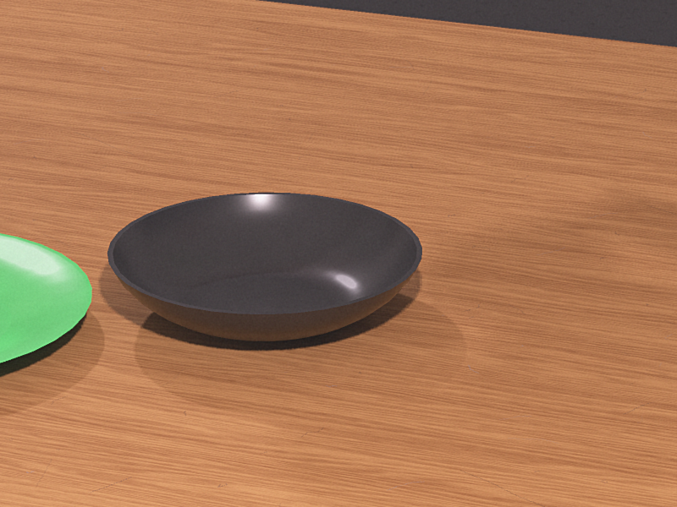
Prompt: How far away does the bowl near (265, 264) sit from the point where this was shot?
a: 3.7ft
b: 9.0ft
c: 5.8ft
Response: c

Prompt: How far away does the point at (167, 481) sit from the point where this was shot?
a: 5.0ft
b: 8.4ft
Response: a

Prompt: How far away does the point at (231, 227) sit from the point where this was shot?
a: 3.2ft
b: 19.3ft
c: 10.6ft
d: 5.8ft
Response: d

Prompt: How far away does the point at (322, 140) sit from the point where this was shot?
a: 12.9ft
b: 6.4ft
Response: b

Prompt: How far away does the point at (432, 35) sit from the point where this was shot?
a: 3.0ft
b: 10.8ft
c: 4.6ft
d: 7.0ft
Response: d

